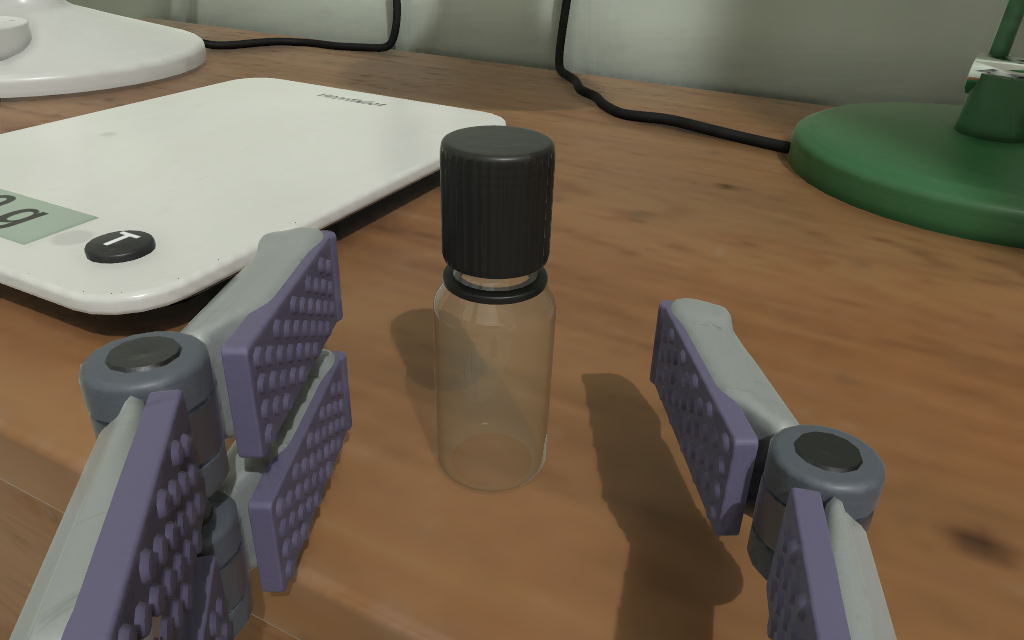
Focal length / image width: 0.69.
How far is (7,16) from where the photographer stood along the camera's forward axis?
1.462ft

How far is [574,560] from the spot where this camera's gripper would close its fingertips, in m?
0.038

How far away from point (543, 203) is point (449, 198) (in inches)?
0.64

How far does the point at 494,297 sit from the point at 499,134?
0.094ft

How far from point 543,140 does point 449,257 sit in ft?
0.086

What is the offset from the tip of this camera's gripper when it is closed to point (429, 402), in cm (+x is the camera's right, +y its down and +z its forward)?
(-1.8, 1.0, 4.4)

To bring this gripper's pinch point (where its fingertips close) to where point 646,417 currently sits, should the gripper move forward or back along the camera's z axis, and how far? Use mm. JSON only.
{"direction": "forward", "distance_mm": 41}

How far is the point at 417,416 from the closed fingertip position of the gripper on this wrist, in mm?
46

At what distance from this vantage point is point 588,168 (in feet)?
1.106

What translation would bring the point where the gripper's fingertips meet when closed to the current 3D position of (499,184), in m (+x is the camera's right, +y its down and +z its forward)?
(0.000, -0.033, -0.015)

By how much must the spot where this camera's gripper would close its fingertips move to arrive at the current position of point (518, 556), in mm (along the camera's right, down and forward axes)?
(4, 34, 3)

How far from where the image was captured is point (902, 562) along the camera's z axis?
13.7cm

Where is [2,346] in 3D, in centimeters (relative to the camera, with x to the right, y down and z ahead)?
(-13.6, 0.7, 19.2)

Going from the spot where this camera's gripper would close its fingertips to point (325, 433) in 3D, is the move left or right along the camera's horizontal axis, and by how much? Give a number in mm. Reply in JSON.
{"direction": "left", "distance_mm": 32}

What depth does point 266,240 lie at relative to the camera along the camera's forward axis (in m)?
0.129

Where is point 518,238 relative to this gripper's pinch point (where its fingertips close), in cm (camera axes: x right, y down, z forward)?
(0.3, -2.4, -1.0)

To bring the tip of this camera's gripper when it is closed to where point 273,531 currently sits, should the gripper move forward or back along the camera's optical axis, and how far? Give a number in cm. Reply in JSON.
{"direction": "back", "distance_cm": 2.5}

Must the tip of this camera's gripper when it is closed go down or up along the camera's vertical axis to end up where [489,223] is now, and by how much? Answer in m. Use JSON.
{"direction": "up", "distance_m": 0.027}

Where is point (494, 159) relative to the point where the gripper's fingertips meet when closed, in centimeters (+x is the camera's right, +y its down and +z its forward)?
(0.0, -3.6, -1.7)

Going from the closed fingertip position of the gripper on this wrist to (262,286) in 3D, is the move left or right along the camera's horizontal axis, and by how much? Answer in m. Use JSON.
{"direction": "left", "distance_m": 0.036}
